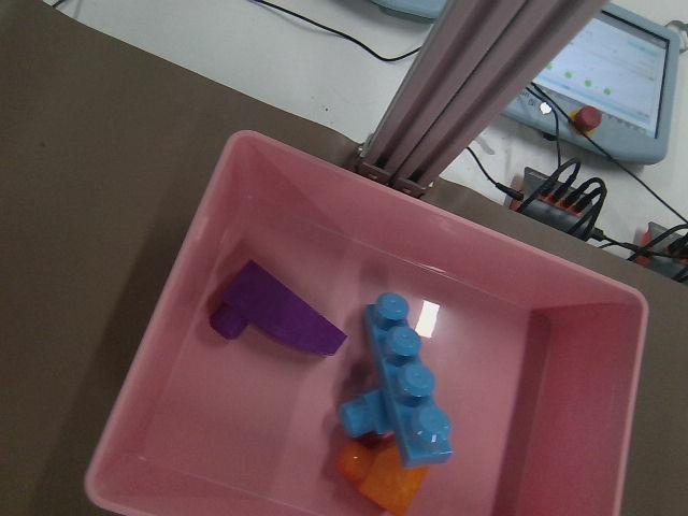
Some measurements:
camera range to the surface at (x=310, y=466) (centimetres) ... 39.0
the surface at (x=92, y=323) to the surface at (x=390, y=215) dist (centimetres) ... 24.1
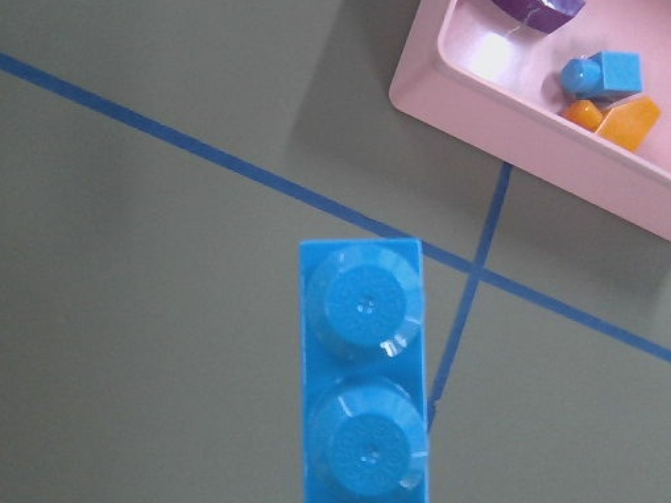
camera range to the surface at (x=458, y=44) (centimetres) ... 47.9
the surface at (x=539, y=329) to the surface at (x=410, y=281) dist (centimetres) ... 38.6
